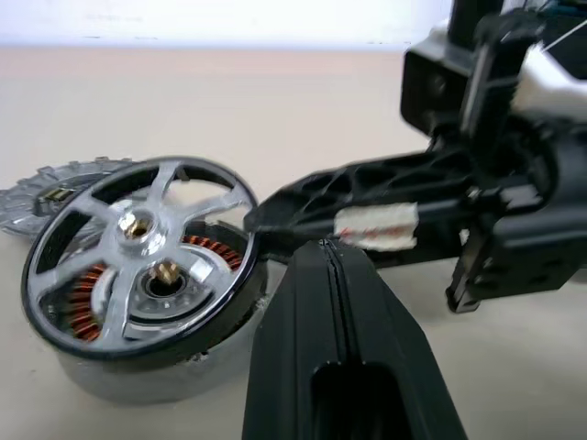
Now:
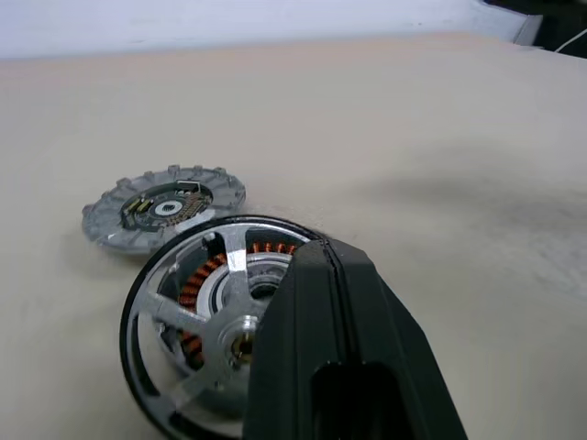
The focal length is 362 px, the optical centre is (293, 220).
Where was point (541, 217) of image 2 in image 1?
hidden
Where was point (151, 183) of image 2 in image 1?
[76, 173]
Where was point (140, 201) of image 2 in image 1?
[60, 189]
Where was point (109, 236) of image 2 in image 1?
[16, 221]
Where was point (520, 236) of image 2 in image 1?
hidden
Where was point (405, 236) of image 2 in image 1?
hidden
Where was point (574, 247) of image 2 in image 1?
hidden
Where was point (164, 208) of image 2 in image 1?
hidden
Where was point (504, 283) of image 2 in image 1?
[413, 282]
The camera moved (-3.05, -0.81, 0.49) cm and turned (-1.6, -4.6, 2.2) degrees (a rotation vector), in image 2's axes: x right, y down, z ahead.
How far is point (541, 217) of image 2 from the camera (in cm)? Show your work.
In image 1: hidden, so can't triangulate
Estimated depth ≈ 25.0 cm
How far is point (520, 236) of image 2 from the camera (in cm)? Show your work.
In image 1: hidden, so can't triangulate
Estimated depth ≈ 23.4 cm
